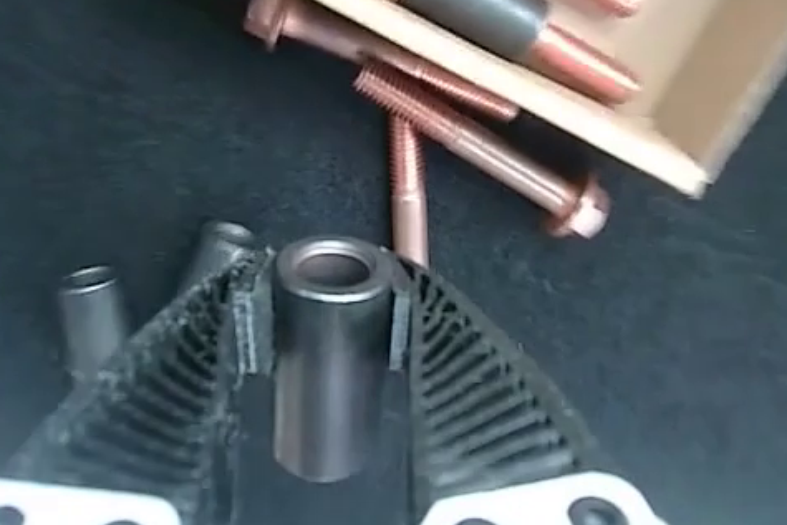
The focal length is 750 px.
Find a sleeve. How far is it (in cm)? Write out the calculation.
Pixel: (320, 391)
Edge pixels: (340, 237), (340, 479)
Size in pixels = 479 − 237 = 242 px
True size ≈ 4.2 cm
Distance from the camera = focal length × true size ÷ size in pixels = 750 × 4.2 ÷ 242 = 13.0 cm
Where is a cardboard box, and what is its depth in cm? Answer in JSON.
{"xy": [748, 5], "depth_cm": 18.9}
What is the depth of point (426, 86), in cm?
20.2
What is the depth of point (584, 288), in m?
0.222
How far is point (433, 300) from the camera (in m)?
0.120
